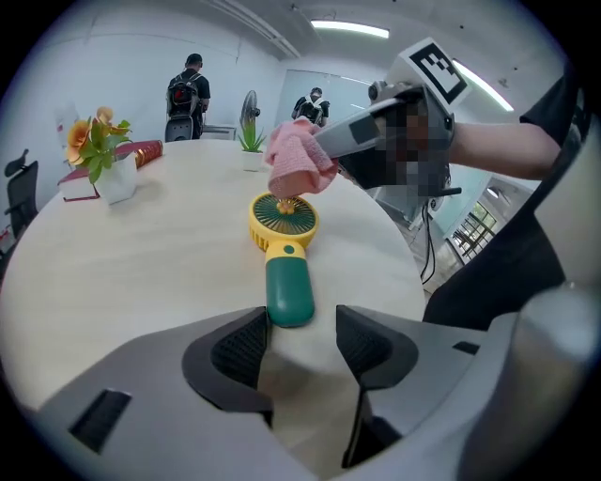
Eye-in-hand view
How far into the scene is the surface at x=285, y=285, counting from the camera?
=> 0.107 m
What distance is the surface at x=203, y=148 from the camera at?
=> 0.413 m
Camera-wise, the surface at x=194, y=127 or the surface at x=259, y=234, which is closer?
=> the surface at x=259, y=234
